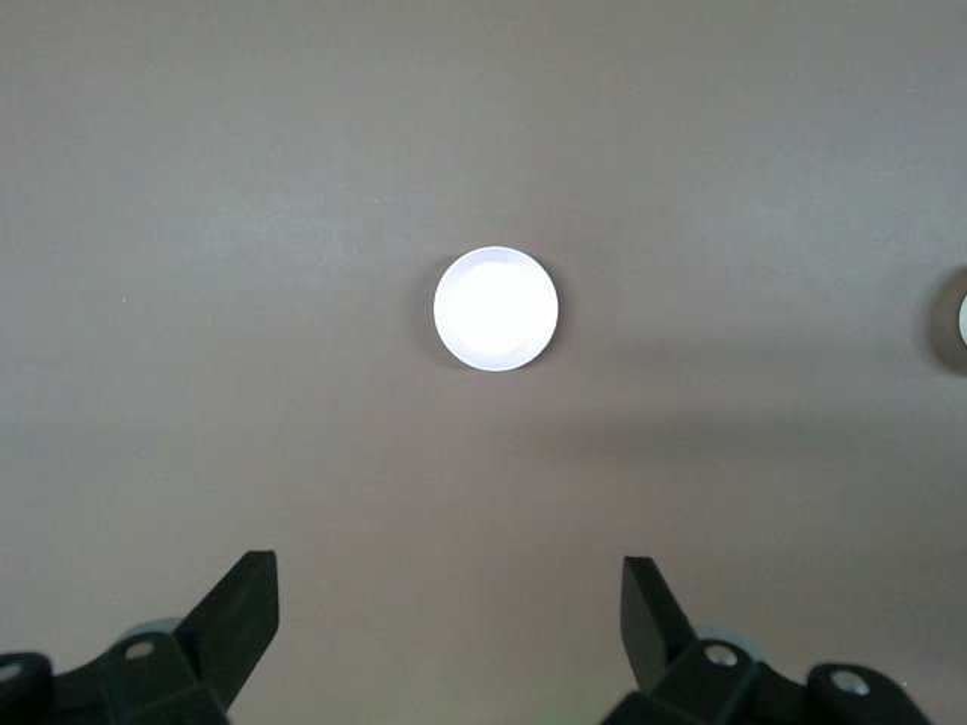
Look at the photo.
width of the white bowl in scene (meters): 0.125
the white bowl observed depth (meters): 0.599
